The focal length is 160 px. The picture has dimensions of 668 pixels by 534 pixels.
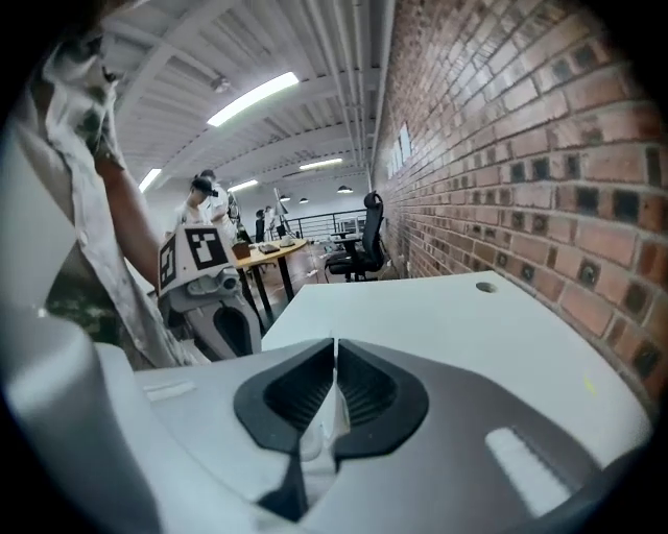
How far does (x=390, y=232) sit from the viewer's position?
2448 millimetres

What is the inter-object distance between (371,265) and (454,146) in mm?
1170

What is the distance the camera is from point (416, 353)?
199mm

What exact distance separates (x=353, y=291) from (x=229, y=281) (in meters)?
0.298

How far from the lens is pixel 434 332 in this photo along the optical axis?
227 millimetres

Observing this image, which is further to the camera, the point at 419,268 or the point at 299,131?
the point at 299,131

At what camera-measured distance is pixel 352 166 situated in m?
4.091

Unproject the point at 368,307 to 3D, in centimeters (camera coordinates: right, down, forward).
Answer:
(6.9, 9.7, 33.4)

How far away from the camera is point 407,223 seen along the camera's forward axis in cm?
139.3

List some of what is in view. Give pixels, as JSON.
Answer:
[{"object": "office chair", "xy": [365, 238]}]

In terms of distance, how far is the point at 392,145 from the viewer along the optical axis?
4.768ft

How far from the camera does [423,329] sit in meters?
0.241

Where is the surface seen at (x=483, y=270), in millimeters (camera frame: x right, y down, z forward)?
(479, 25, 403)

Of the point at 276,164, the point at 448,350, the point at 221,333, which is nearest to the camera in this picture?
the point at 221,333

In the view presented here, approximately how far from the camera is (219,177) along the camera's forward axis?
3.933m

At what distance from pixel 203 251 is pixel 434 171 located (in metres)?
0.971

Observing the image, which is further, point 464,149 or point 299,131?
point 299,131

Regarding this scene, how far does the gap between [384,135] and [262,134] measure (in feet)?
8.843
